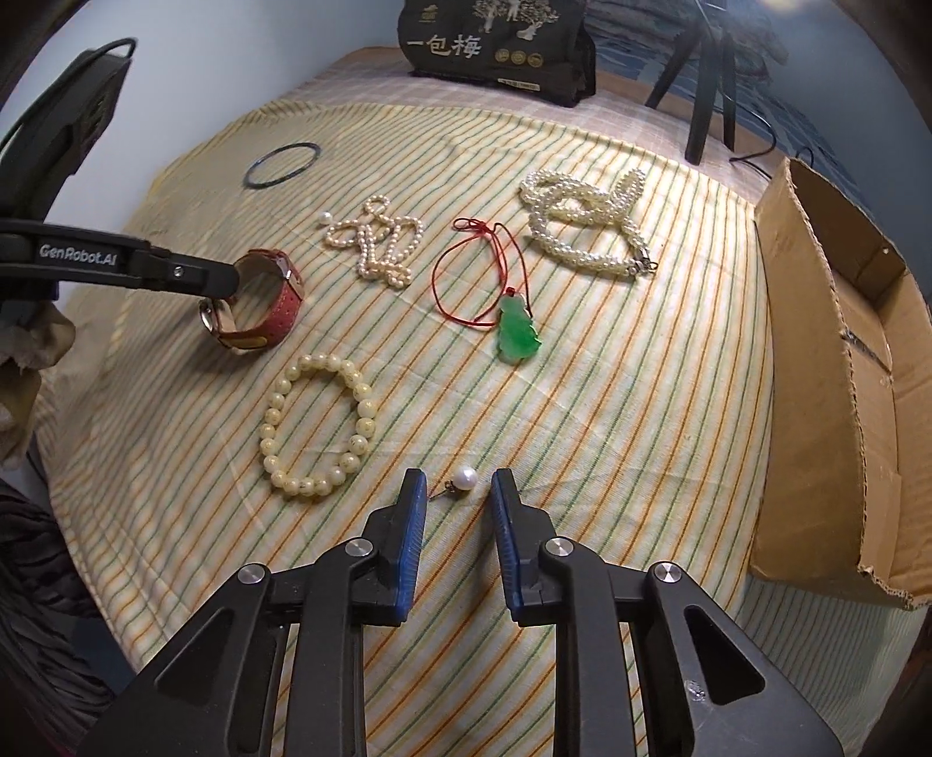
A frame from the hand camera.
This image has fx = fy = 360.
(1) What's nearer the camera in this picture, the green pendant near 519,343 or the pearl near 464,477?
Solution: the pearl
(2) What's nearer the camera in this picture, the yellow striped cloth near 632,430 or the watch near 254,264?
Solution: the yellow striped cloth
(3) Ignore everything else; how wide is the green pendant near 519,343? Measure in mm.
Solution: approximately 15 mm
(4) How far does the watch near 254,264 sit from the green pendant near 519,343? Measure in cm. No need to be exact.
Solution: approximately 15 cm
